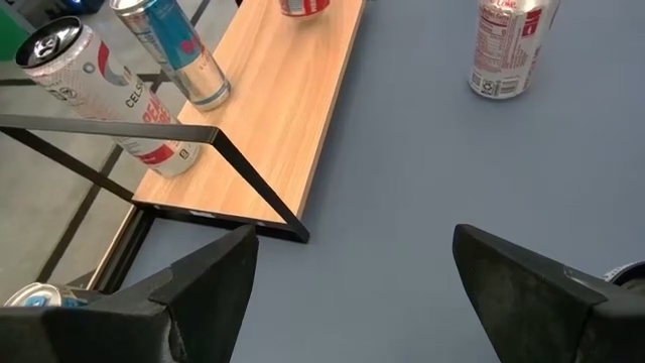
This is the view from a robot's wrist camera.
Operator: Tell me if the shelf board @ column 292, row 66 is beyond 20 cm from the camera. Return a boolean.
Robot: true
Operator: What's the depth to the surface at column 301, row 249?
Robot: From where the picture was taken, the surface at column 301, row 249 is about 33.6 cm away.
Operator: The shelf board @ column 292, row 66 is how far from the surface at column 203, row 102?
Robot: The vector from the surface at column 203, row 102 to the shelf board @ column 292, row 66 has a length of 11.9 cm.
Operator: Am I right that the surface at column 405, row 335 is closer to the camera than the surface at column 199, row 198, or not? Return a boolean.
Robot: true
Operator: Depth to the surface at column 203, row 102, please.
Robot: Looking through the camera, the surface at column 203, row 102 is about 38.5 cm away.
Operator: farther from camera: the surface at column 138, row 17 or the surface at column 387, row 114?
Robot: Between the surface at column 387, row 114 and the surface at column 138, row 17, the one that lies farther from the camera is the surface at column 387, row 114.
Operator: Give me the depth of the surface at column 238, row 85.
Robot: The distance between the lens and the surface at column 238, row 85 is 41.7 cm.
